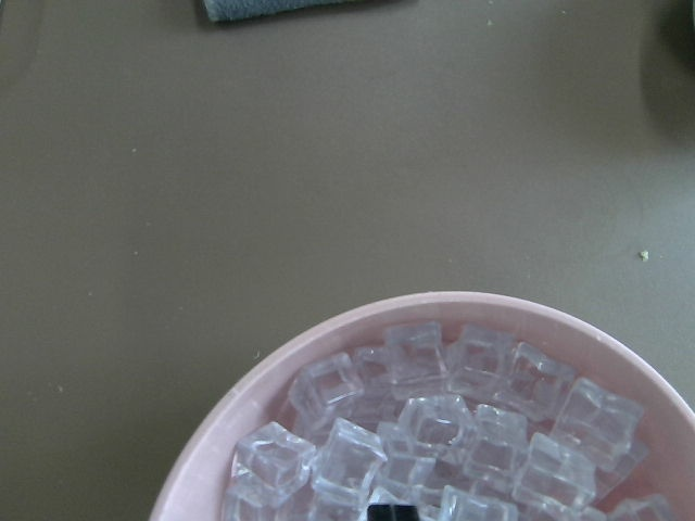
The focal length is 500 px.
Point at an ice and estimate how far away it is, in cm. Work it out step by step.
Pixel: (597, 420)
Edge pixels: (583, 453), (612, 393)
Span in pixels = √((612 − 583)² + (453 − 393)²) = 67 px
True span ≈ 2.5 cm
Distance = focal length × true span ÷ span in pixels = 500 × 2.5 ÷ 67 = 18.7 cm
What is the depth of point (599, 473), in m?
0.19
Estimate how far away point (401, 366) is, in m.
0.18
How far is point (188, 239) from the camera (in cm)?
25.8
